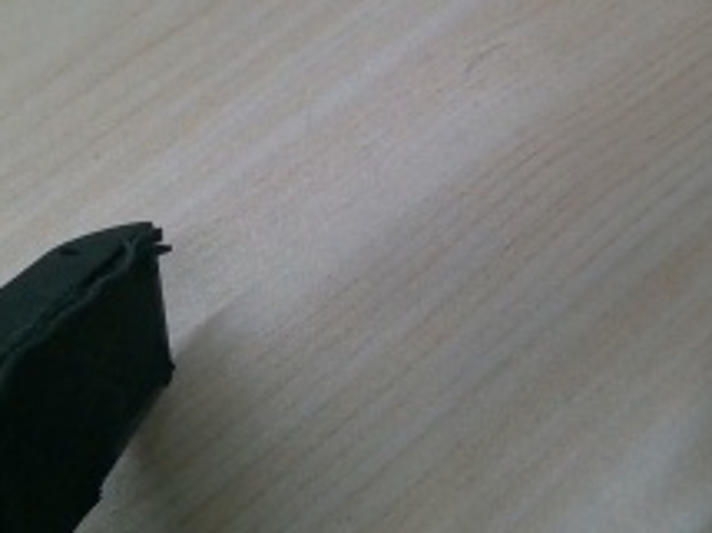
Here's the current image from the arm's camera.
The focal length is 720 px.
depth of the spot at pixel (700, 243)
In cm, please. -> 10.7
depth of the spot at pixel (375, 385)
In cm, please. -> 10.4
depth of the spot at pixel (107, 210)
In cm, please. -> 11.8
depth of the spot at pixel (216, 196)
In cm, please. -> 11.8
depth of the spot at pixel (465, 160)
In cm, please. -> 11.6
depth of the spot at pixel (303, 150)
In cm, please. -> 12.0
